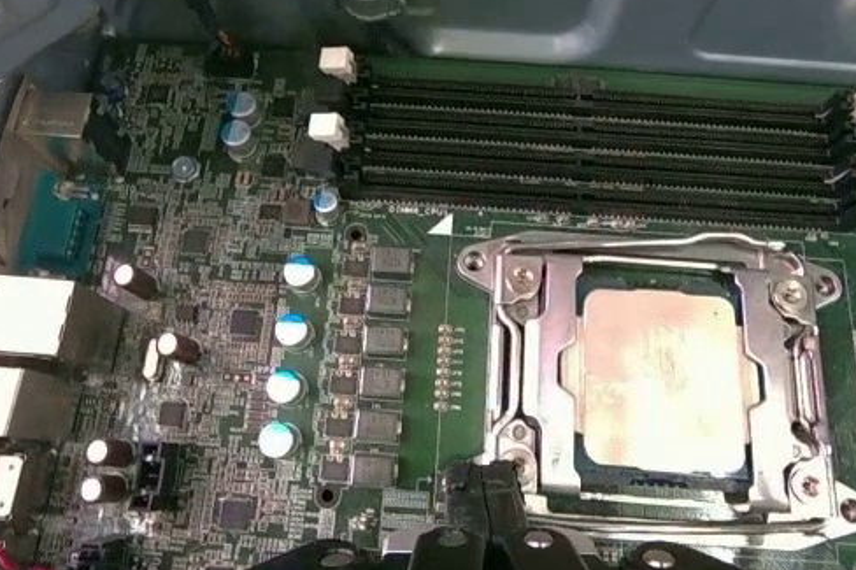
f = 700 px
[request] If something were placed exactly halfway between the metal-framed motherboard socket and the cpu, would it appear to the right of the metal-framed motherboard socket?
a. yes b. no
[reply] a
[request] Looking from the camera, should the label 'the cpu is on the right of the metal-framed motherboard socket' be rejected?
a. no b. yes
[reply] a
